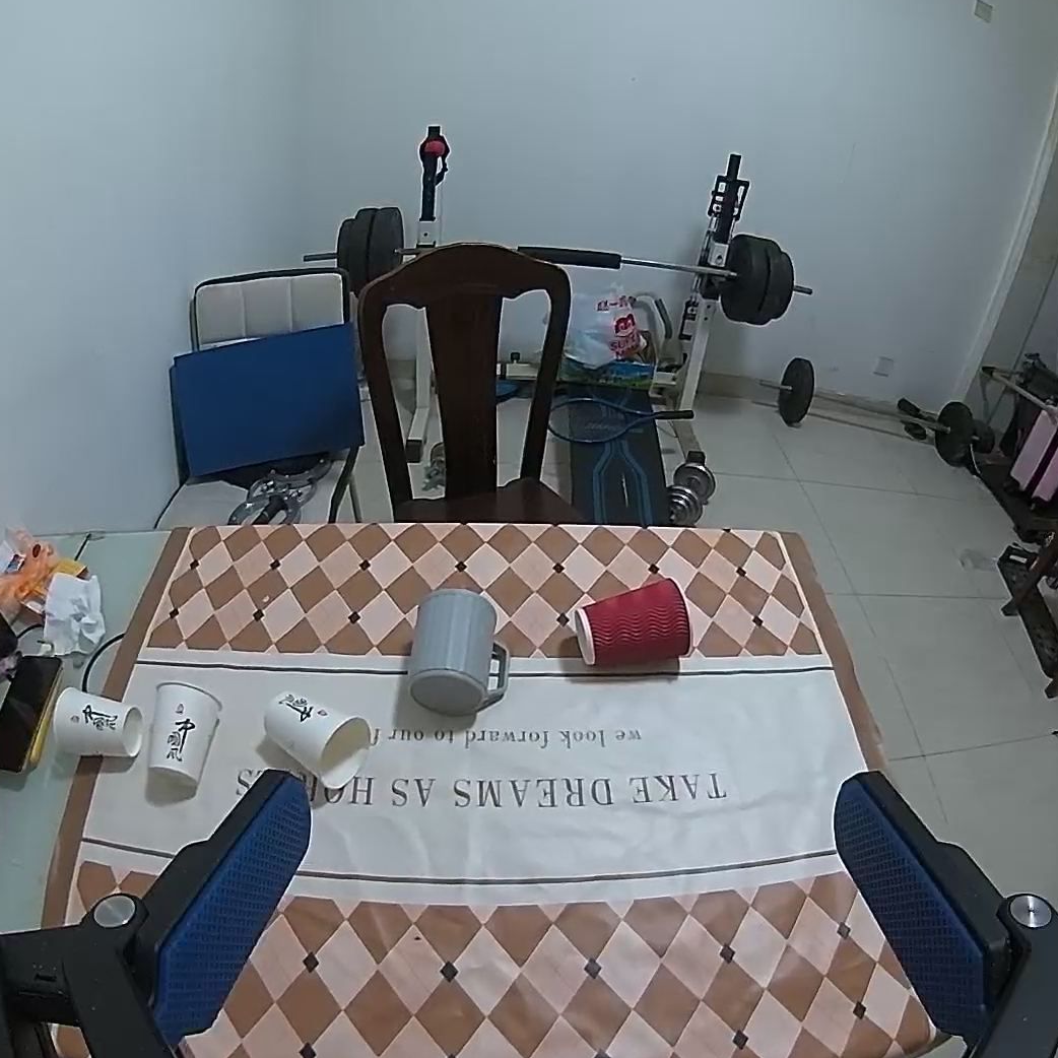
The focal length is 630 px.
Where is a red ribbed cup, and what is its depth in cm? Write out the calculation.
Pixel: (641, 623)
Edge pixels: (579, 644), (687, 613)
Size in the image = √((687 - 579)² + (644 - 613)²) = 112 px
Real size ≈ 11.5 cm
Depth = focal length · real size / size in the image = 630 · 11.5 / 112 = 64.7 cm
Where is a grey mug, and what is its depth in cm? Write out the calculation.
Pixel: (455, 651)
Edge pixels: (458, 589), (458, 715)
Size in the image = 715 - 589 = 126 px
Real size ≈ 12.3 cm
Depth = focal length · real size / size in the image = 630 · 12.3 / 126 = 61.5 cm
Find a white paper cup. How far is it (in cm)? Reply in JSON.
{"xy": [331, 742], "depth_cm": 51.5}
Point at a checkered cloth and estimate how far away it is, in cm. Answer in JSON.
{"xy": [698, 1004], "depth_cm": 43.7}
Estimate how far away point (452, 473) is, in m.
1.297
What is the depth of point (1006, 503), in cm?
230.6
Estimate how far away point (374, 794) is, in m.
0.544
